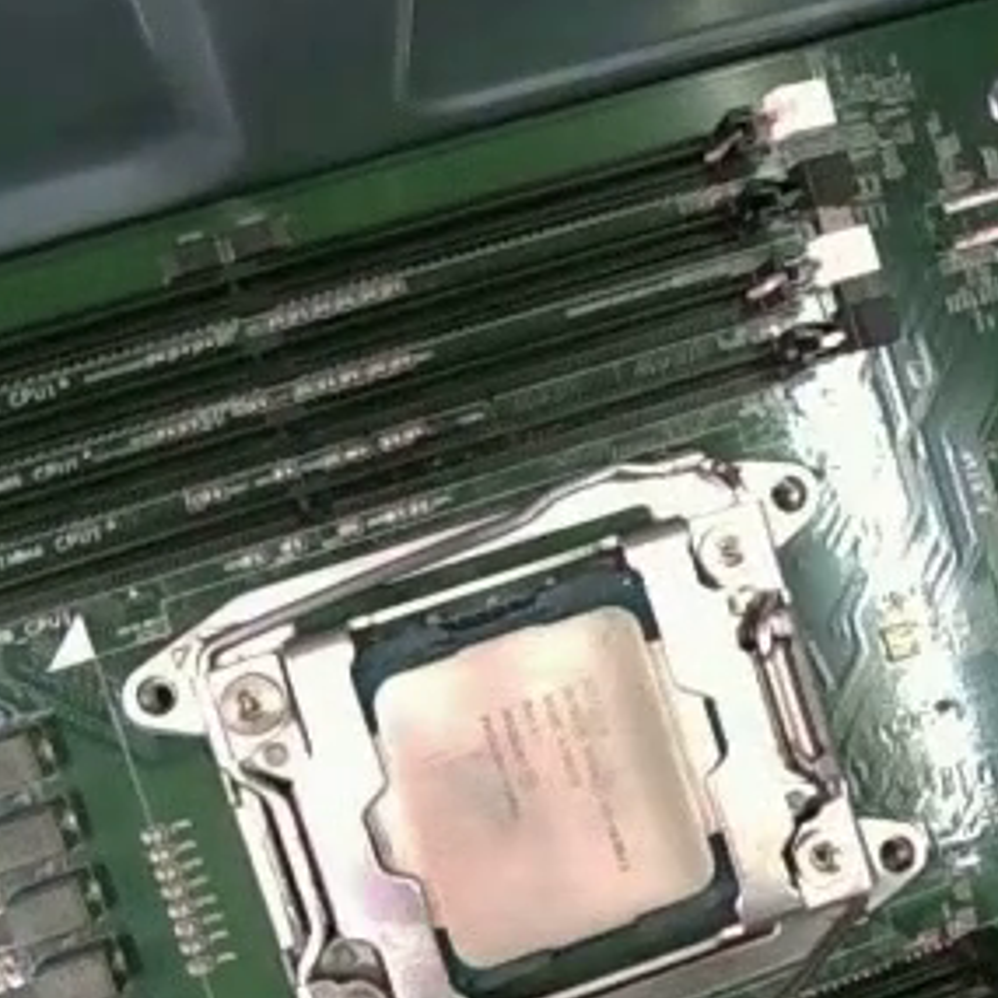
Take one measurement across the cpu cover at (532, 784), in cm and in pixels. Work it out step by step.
Actual span ≈ 8.2 cm
Edge pixels: (256, 878), (813, 690)
Span in the image = √((813 - 256)² + (878 - 690)²) = 588 px
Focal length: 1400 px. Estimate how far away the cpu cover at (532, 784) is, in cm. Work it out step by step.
Distance from the camera = focal length · actual span / span in the image = 1400 · 8.2 / 588 = 19.5 cm
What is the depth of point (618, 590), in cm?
19.6
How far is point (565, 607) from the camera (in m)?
0.195
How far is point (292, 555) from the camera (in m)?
0.193
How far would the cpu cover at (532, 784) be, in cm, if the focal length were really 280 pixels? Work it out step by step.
Distance from the camera = focal length · actual span / span in the image = 280 · 8.2 / 588 = 3.9 cm
